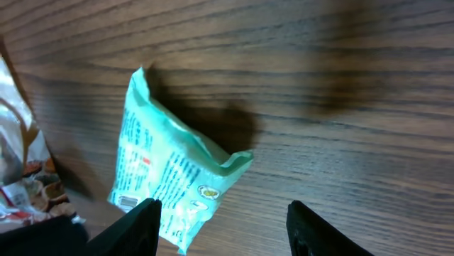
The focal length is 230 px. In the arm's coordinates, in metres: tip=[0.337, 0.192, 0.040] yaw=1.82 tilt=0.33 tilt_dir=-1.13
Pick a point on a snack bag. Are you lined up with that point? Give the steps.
Snack bag: at (33, 198)
Where the gripper would land: (241, 173)
Gap right in the image ≈ -0.185 m
Gap up in the image ≈ -0.076 m
Image right, in the arm's axes = (cos(yaw), sin(yaw)) = (cos(1.82), sin(1.82)) = (-0.247, 0.969)
Image up, in the arm's axes = (-sin(yaw), cos(yaw)) = (-0.969, -0.247)
Move = gap right × image right + gap up × image up = -0.185 × (-0.247, 0.969) + (-0.076) × (-0.969, -0.247) = (0.119, -0.160) m
Target = tip + move = (0.337, 0.192) + (0.119, -0.160) = (0.456, 0.032) m
Distance to move = √(0.119² + (-0.160)²) = 0.199 m
Lined up (within 0.02 m)? 0.199 ≥ 0.02, so no
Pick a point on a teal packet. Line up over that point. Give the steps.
Teal packet: at (177, 170)
Where the gripper would land: (241, 173)
Gap right in the image ≈ -0.033 m
Gap up in the image ≈ -0.003 m
Image right, in the arm's axes = (cos(yaw), sin(yaw)) = (cos(1.82), sin(1.82)) = (-0.247, 0.969)
Image up, in the arm's axes = (-sin(yaw), cos(yaw)) = (-0.969, -0.247)
Move = gap right × image right + gap up × image up = -0.033 × (-0.247, 0.969) + (-0.003) × (-0.969, -0.247) = (0.011, -0.031) m
Target = tip + move = (0.337, 0.192) + (0.011, -0.031) = (0.348, 0.161) m
Distance to move = √(0.011² + (-0.031)²) = 0.033 m
Lined up already (within 0.02 m)? 0.033 ≥ 0.02, so no
